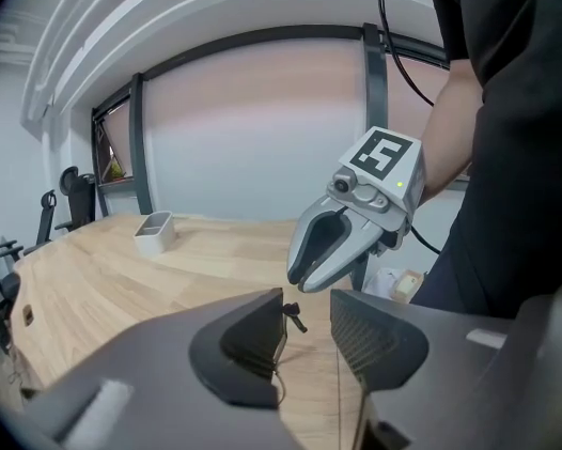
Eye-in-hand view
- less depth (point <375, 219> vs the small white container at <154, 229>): Point <375, 219>.
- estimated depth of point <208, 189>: 111cm.
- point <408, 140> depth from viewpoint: 11cm.
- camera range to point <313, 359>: 18cm.
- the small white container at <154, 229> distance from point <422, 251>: 146cm.
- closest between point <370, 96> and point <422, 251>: Point <370, 96>.
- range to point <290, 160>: 92cm.
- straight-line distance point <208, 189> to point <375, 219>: 117cm.
